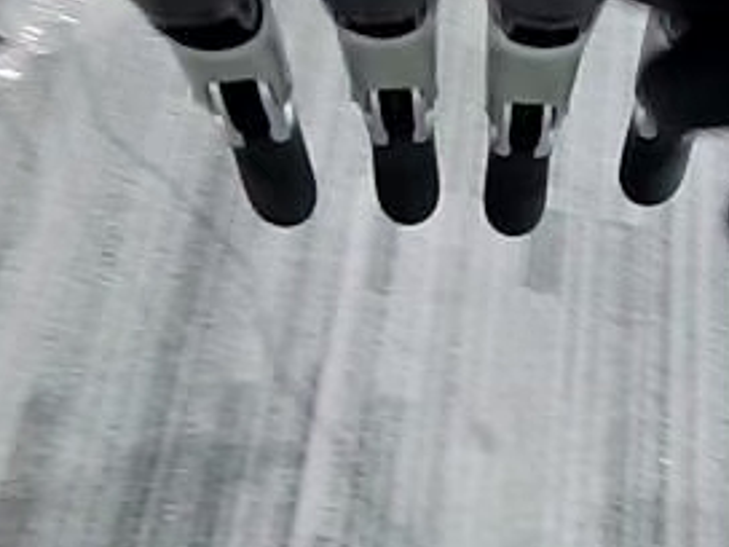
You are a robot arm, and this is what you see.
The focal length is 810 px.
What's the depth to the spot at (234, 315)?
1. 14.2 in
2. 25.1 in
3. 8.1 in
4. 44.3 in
2
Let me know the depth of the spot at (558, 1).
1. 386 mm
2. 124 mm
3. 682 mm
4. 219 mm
2
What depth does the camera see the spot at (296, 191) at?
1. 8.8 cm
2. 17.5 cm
2
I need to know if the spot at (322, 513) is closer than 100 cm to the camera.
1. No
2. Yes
2
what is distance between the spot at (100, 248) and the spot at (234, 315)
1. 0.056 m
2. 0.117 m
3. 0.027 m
2
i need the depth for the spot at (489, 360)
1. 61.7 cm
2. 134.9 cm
1
